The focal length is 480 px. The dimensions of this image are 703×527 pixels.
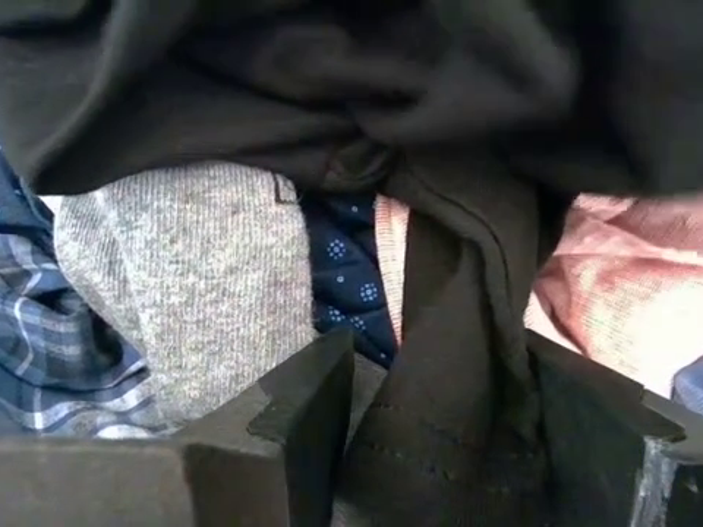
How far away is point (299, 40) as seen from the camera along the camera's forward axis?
8.4 centimetres

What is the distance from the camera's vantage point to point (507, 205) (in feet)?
0.307

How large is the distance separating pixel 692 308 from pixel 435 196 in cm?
6.7

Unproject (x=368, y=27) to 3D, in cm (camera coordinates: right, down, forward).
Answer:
(0.3, -4.0, 8.0)

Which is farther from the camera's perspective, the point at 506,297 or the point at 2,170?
the point at 2,170

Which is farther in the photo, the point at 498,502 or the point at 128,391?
the point at 128,391

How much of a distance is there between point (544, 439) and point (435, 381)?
0.073ft

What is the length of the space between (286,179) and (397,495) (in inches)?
2.56

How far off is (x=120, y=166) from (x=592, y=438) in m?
0.091

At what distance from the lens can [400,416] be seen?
8.4cm

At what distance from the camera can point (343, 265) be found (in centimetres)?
12.0

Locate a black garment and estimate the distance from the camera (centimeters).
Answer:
(450, 382), 8.6 centimeters

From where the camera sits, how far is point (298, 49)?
0.277ft

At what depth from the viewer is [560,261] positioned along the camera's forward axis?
0.386 feet

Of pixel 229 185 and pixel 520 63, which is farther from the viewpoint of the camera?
pixel 229 185

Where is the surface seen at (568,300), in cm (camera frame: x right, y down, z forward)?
(5.5, 0.9, 11.8)

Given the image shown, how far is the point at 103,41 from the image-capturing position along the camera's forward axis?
78 mm

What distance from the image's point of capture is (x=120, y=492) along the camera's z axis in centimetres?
3.6
